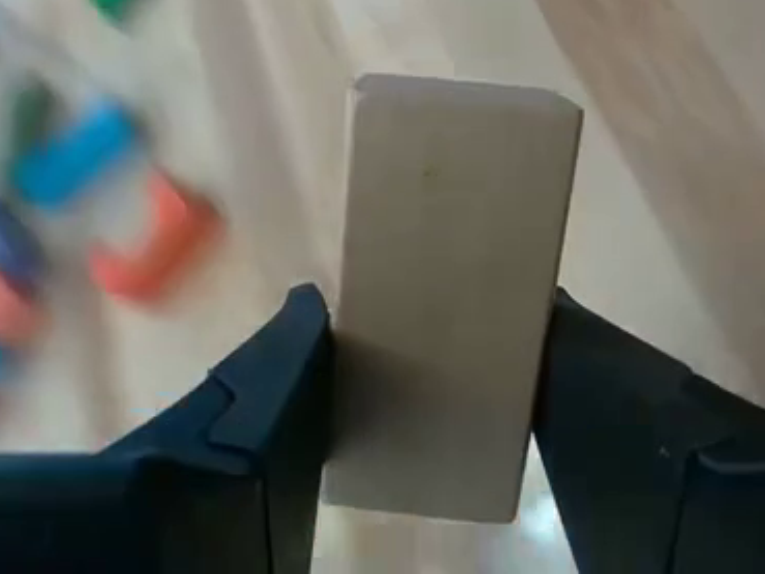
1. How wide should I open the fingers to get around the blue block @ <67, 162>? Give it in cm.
The estimated width of the blue block @ <67, 162> is 3.4 centimeters.
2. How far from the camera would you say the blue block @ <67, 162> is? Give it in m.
The blue block @ <67, 162> lies at roughly 0.382 meters from the camera.
